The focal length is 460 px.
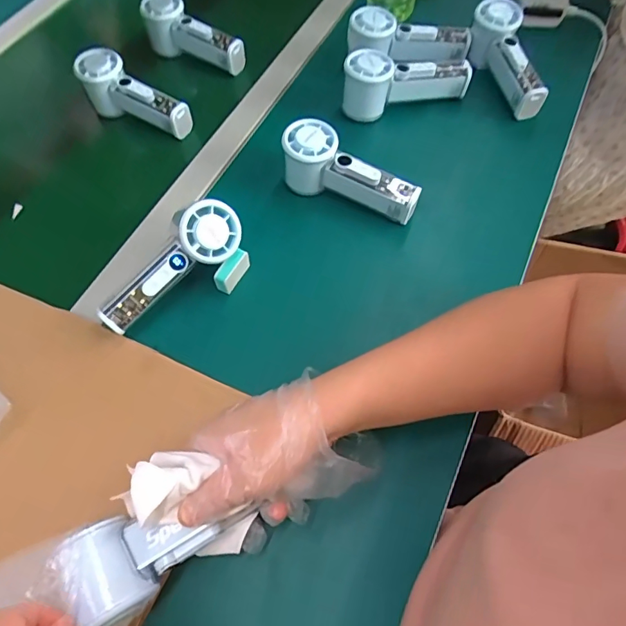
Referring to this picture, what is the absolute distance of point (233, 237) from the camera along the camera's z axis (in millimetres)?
437

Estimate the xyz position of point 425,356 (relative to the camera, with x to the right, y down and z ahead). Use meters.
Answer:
(0.083, 0.032, 0.344)

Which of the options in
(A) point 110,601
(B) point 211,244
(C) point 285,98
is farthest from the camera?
(C) point 285,98

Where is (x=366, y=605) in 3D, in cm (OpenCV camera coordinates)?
(4.2, 23.1, 36.1)

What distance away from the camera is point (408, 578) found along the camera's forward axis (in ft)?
1.21

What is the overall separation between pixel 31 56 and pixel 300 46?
0.69 meters

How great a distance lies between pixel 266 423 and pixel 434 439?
147mm

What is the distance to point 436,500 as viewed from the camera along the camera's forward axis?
1.231ft

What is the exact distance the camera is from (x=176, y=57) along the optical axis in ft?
2.19

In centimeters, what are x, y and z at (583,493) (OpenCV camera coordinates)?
(13.1, 8.8, 22.4)

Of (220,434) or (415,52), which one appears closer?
(220,434)

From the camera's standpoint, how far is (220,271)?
1.445 feet

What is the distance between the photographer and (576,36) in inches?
25.36

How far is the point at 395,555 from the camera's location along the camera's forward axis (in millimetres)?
371

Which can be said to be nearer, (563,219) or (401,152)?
(401,152)

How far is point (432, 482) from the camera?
375mm

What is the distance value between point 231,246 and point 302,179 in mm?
116

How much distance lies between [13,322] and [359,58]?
18.16 inches

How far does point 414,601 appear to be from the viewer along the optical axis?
32.7cm

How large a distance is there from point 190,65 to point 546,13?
500mm

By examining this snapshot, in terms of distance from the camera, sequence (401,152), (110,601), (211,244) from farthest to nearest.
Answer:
(401,152), (211,244), (110,601)

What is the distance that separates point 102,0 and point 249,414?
0.92 m

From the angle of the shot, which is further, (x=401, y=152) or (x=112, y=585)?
(x=401, y=152)
